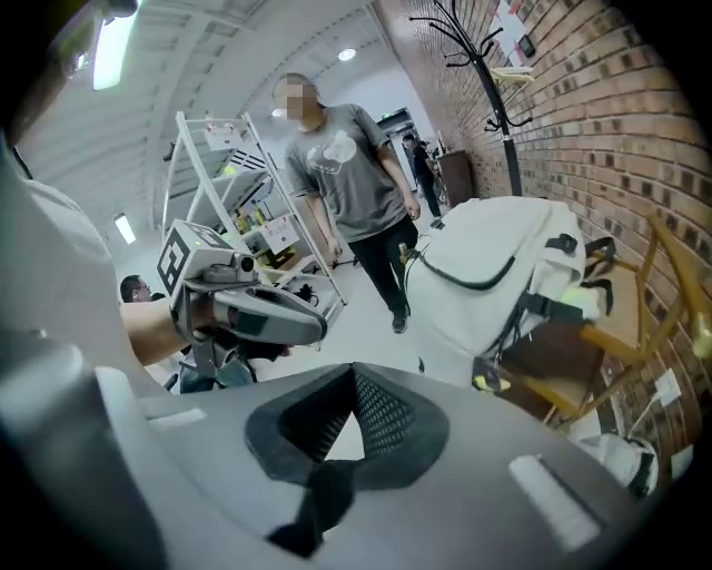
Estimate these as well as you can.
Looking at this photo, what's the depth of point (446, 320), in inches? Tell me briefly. From the lens, point (446, 320) is about 12.9 inches away.
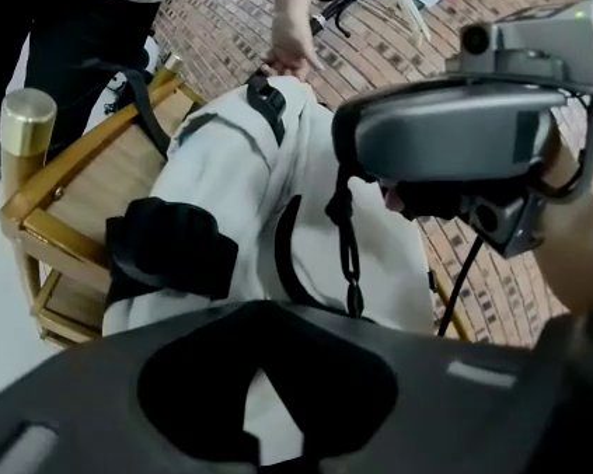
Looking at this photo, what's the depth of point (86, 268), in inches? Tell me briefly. From the lens, point (86, 268) is about 2.7 inches away.
